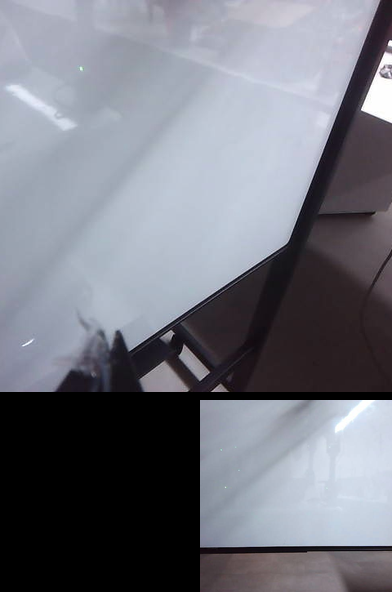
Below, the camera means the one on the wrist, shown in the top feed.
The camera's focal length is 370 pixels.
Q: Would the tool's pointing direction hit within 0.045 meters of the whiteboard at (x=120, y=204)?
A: no
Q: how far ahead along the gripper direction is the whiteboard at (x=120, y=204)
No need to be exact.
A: The whiteboard at (x=120, y=204): 10 inches.
